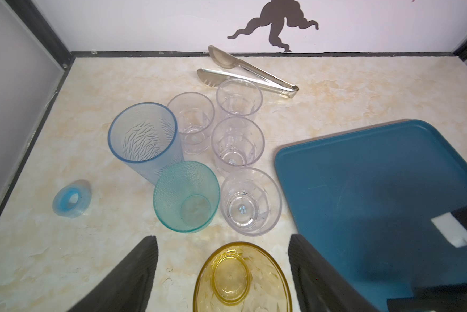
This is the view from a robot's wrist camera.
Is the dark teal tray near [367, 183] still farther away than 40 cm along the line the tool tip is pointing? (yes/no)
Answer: No.
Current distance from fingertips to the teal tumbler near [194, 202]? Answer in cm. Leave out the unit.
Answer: 23
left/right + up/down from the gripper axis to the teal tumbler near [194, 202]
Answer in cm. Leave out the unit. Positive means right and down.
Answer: (-4, 14)
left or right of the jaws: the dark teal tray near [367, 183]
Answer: right
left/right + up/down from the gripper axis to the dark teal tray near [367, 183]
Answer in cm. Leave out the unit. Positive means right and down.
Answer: (28, 13)
